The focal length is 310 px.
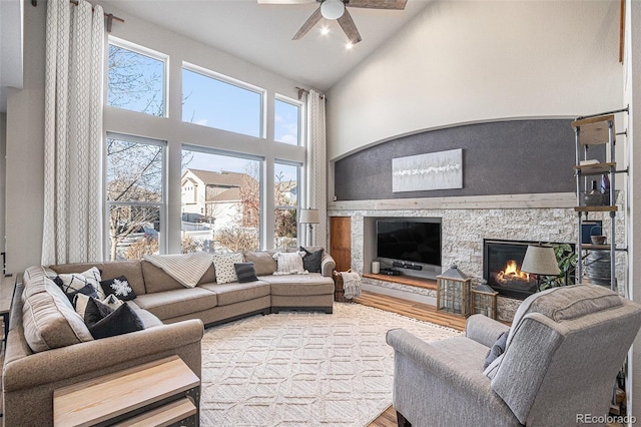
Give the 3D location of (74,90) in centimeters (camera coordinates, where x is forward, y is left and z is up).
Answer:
(371, 298, 149)

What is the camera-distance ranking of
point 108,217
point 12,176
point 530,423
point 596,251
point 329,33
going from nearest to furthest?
point 530,423
point 596,251
point 12,176
point 108,217
point 329,33

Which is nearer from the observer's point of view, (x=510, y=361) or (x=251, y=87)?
(x=510, y=361)

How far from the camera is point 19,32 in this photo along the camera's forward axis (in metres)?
2.33

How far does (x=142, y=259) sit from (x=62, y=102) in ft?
6.79

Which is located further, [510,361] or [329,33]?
[329,33]

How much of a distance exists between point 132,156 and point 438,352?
4.52 metres

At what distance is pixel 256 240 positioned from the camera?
573 cm

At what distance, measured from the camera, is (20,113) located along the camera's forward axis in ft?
11.4

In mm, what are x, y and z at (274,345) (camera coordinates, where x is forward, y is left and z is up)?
(3340, 498, -1439)

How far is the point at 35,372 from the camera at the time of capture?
1554mm

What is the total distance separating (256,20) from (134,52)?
1824 millimetres

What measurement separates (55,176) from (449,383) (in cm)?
447

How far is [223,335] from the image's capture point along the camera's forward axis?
3.61 m

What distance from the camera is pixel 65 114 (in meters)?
3.62

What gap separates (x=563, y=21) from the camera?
3.73m

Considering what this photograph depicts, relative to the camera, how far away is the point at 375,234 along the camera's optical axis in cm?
618

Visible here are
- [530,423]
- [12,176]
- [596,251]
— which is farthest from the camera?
[12,176]

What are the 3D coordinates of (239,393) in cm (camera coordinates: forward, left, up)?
(245, 65, -144)

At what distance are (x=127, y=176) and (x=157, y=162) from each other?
46cm

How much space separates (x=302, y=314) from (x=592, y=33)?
4.96 meters

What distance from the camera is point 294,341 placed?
3.44 m

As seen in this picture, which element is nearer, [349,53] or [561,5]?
[561,5]
